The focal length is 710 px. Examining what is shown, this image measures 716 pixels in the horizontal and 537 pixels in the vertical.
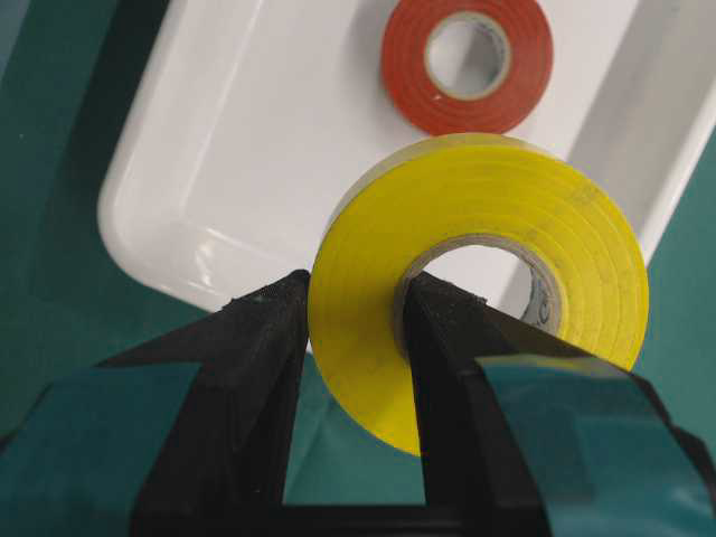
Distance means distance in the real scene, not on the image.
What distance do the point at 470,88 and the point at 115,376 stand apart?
253 millimetres

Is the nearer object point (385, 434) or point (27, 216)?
point (385, 434)

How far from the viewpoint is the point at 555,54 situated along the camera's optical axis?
32.3cm

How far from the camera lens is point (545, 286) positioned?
14.3cm

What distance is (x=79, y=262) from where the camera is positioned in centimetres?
33.9

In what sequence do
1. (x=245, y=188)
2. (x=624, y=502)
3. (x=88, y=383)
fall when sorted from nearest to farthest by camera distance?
(x=624, y=502) < (x=88, y=383) < (x=245, y=188)

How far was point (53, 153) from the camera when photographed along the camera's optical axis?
0.332 meters

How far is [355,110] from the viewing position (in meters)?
0.328

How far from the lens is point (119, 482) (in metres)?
0.075

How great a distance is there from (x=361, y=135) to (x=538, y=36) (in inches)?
3.46

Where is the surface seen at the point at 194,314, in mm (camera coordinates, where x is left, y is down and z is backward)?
(74, 25, -341)

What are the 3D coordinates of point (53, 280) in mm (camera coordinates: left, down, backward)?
(141, 9, -340)

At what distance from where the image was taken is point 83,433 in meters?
0.084

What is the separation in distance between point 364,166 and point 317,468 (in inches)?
5.91

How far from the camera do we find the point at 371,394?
0.153 metres

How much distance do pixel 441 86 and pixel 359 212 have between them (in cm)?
18.1

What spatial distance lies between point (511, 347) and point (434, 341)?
0.012 m

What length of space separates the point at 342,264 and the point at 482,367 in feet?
0.179

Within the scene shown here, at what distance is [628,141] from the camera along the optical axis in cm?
32.0

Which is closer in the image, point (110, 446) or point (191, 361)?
point (110, 446)

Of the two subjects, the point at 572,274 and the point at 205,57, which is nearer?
the point at 572,274

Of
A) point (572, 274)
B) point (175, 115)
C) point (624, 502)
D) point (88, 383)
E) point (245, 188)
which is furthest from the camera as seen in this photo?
point (245, 188)

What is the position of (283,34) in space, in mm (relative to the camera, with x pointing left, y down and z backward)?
(29, -104, -323)
